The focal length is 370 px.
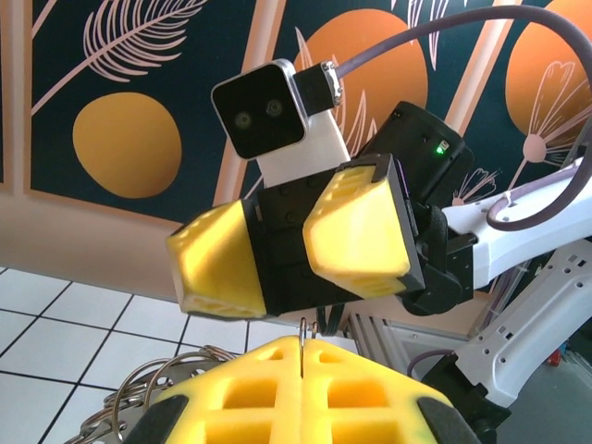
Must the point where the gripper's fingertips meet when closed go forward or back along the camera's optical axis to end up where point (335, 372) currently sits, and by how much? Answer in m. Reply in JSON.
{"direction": "back", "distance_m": 0.021}

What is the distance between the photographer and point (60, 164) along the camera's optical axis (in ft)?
2.013

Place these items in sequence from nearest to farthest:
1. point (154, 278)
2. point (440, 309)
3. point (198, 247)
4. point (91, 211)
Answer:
point (198, 247) → point (440, 309) → point (91, 211) → point (154, 278)

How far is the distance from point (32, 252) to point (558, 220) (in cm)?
79.0

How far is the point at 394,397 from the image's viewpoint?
6.4cm

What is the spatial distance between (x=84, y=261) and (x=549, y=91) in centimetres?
87.7

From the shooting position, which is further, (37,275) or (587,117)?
(587,117)

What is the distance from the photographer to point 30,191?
2.055 feet

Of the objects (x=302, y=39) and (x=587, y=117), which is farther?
(x=587, y=117)

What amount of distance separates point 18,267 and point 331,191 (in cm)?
65.9

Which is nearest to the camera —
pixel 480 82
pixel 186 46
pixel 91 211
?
pixel 186 46

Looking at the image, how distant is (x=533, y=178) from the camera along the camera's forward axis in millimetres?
678

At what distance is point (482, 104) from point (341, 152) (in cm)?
54.4

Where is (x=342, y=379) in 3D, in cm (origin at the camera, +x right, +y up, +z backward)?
(0.9, -3.0, -7.1)

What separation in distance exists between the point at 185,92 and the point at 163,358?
0.407m

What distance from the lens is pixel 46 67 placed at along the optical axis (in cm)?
55.6

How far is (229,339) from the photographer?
0.584 meters

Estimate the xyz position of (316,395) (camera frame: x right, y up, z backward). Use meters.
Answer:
(0.004, -0.030, -0.065)

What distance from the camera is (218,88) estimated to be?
18.7cm

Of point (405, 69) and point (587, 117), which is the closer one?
point (405, 69)

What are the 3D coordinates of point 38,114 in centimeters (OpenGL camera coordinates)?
(-41.1, 17.6, -58.1)

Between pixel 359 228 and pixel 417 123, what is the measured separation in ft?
0.505

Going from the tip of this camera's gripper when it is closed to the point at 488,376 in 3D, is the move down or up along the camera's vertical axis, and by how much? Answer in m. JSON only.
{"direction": "down", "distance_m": 0.131}

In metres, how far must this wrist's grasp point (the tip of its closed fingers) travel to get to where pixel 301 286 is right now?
0.102

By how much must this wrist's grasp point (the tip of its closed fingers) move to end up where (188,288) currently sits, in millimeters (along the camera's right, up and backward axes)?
(-39, 11, -36)

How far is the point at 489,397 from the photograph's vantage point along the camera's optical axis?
389 millimetres

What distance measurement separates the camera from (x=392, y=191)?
0.129 meters
